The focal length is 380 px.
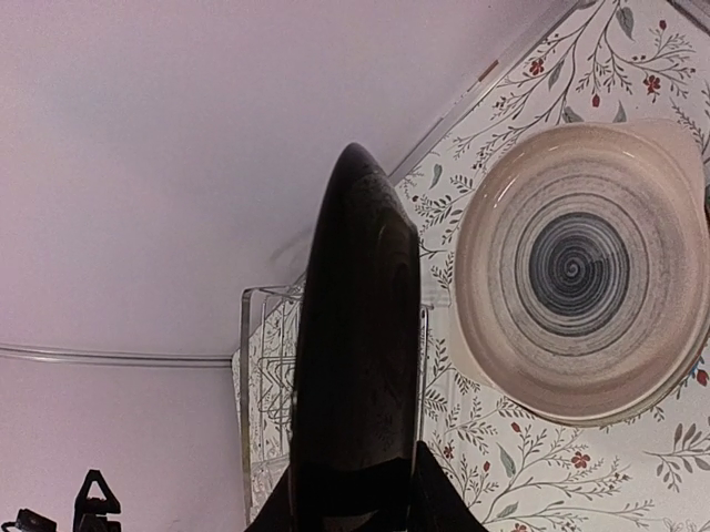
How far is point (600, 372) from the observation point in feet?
0.620

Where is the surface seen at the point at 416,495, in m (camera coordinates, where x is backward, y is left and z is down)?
(-0.068, -0.012, 0.048)

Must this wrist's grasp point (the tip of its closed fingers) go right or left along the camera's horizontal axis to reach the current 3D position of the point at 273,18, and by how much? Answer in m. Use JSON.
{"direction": "left", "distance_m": 0.069}

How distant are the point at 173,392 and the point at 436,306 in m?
0.853

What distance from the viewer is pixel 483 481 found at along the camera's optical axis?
287 millimetres

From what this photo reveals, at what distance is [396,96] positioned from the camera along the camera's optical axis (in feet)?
1.175

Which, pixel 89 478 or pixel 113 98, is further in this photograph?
pixel 89 478

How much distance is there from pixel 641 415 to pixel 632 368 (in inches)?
2.03

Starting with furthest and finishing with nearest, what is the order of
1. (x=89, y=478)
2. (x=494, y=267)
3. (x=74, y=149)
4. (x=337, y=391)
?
1. (x=89, y=478)
2. (x=74, y=149)
3. (x=494, y=267)
4. (x=337, y=391)

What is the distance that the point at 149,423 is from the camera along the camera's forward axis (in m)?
0.831

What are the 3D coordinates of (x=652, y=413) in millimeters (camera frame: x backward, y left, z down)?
(-180, -192, 97)

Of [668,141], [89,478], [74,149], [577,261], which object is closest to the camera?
[668,141]

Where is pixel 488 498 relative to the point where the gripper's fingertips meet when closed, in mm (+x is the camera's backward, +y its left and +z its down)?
(-185, -116, 156)

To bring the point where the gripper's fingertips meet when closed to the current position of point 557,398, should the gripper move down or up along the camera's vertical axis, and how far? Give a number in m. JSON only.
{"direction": "down", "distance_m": 0.031}

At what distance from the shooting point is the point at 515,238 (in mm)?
253

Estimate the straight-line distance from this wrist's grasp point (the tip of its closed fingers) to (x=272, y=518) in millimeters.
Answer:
39

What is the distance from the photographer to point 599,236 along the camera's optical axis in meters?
0.199

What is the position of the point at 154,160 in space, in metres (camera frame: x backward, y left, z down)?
(-0.360, 0.219, -0.113)

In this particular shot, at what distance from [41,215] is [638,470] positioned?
66.6 centimetres

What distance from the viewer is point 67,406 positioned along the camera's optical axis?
72.6cm

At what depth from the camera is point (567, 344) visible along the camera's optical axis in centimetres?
21.1

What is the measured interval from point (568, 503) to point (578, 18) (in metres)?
0.392

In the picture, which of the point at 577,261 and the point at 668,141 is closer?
the point at 668,141

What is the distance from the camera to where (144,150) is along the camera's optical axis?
345 millimetres

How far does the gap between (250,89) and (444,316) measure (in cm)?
28.3

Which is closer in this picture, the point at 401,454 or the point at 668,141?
the point at 401,454

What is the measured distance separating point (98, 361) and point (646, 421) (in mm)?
1099
